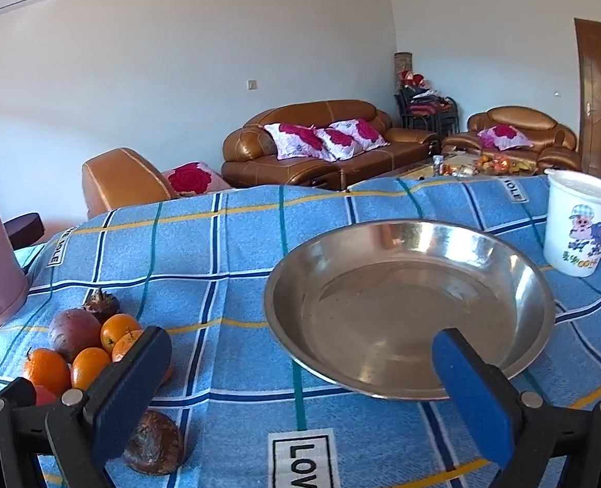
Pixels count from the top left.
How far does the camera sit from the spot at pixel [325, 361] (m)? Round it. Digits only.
0.22
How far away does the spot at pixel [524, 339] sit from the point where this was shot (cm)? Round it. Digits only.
18
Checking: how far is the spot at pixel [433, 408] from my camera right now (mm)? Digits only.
167
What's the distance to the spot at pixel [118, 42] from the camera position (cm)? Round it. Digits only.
177
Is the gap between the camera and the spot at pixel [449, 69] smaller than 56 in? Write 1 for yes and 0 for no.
0
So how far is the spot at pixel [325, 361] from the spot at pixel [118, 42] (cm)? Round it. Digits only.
266
